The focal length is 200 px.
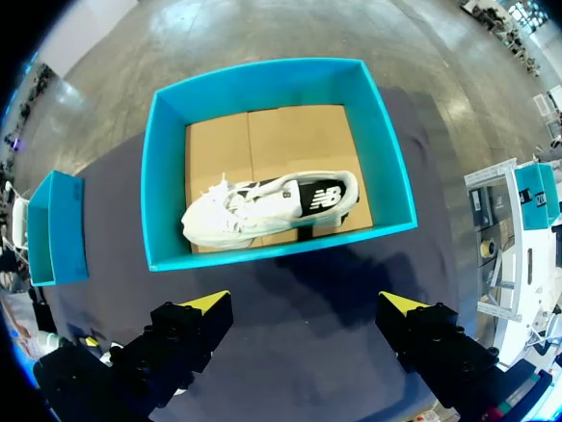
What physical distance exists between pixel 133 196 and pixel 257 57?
4.577 feet

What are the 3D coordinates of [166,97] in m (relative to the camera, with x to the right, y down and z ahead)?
(-0.215, -0.206, 0.285)

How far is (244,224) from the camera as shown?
0.276m

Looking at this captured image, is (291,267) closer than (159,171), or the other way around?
(159,171)

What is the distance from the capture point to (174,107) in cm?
32.0

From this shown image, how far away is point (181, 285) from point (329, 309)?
0.297m

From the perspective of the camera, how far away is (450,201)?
0.370m

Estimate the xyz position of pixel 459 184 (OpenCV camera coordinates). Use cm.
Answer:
(46.1, -7.9, 37.6)

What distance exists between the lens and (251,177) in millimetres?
380

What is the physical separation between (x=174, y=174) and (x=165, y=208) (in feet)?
0.262

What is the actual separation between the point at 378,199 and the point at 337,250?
0.120 m

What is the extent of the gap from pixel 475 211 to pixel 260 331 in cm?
113.4

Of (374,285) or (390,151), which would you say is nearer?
(390,151)

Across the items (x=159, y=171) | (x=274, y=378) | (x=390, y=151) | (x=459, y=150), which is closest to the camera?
(x=390, y=151)

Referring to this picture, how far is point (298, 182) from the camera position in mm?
308

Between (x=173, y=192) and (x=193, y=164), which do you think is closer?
(x=173, y=192)

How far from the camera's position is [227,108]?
1.216 ft

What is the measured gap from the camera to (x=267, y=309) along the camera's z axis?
34.9 centimetres

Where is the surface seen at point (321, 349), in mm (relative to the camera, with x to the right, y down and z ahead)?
(74, 278, 334)

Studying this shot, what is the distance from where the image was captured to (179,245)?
0.323m

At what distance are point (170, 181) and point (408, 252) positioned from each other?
1.581ft

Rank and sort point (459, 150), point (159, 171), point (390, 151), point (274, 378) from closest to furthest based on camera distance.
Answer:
point (390, 151), point (159, 171), point (274, 378), point (459, 150)

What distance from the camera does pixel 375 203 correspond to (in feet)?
1.108
